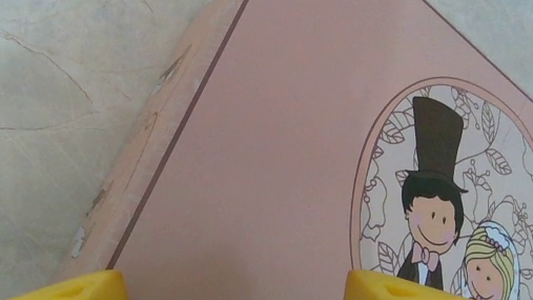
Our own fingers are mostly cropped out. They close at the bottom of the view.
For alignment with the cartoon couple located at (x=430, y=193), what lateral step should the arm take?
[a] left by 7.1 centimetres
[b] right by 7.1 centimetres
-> [b]
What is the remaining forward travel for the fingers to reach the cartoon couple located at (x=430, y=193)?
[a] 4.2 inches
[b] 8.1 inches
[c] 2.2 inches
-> [c]
